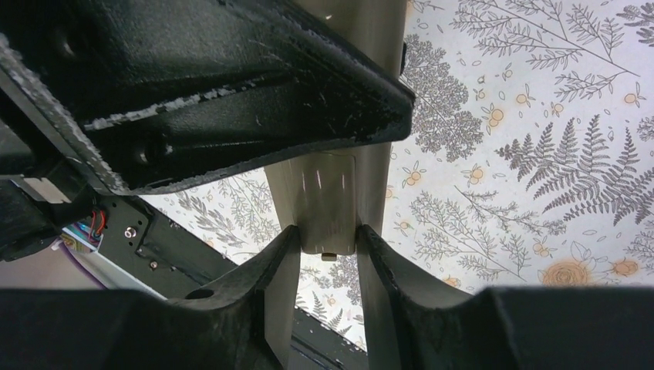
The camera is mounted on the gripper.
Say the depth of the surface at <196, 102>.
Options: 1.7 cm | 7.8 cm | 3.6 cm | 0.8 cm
7.8 cm
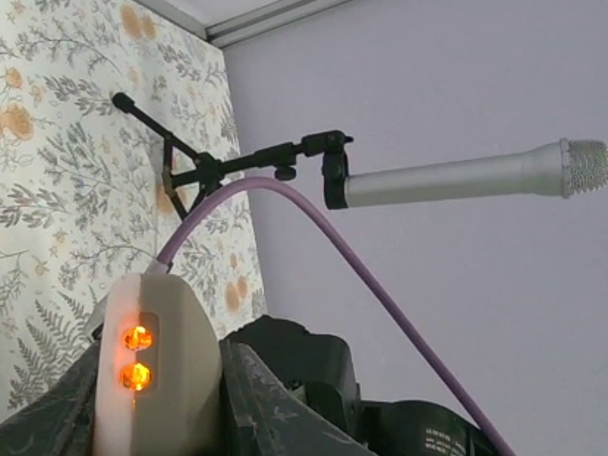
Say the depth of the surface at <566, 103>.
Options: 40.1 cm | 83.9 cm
83.9 cm
